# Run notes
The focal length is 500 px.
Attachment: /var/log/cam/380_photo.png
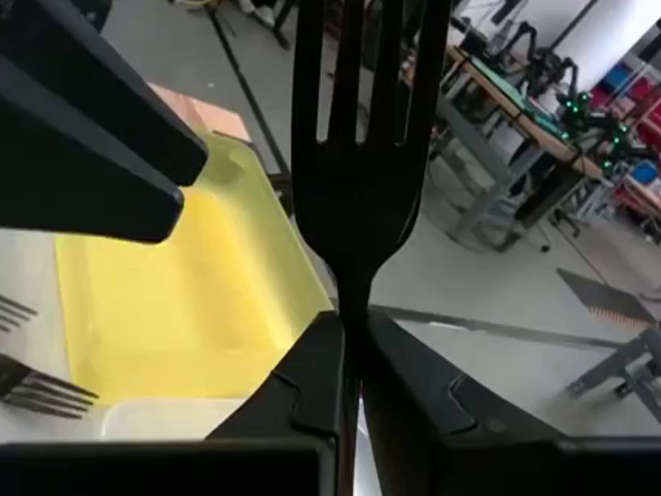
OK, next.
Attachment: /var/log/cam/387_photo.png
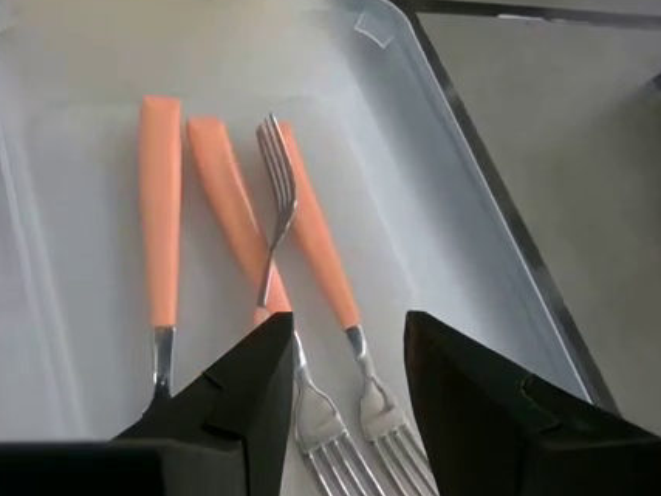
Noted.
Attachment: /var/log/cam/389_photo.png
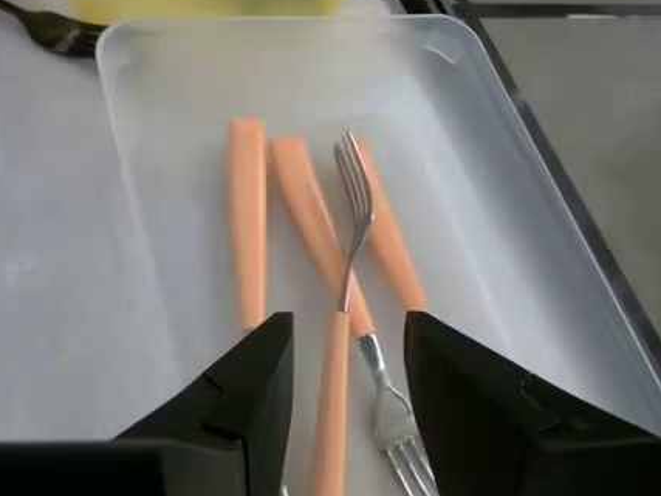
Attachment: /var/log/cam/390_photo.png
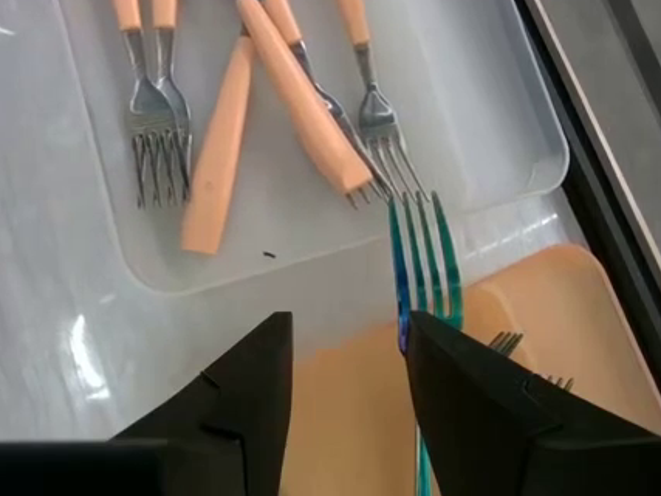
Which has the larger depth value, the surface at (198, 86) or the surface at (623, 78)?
The surface at (623, 78).
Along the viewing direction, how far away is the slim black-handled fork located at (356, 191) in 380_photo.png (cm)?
10.1cm.
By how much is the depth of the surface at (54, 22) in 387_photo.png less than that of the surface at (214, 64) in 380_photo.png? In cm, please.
309.5cm.
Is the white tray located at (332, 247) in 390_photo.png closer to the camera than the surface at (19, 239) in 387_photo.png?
No.
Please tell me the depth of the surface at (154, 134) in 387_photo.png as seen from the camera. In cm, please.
22.8cm.
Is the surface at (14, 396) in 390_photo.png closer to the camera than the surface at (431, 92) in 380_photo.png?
No.
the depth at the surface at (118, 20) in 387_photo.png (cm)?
22.1cm.
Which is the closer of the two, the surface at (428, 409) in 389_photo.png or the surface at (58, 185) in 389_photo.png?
The surface at (428, 409) in 389_photo.png.
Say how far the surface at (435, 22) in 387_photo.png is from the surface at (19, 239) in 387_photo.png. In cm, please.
198.5cm.
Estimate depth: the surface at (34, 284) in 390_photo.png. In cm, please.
22.6cm.
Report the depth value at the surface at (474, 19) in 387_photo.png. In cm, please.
204.3cm.
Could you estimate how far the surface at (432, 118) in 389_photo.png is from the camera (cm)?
31.4cm.
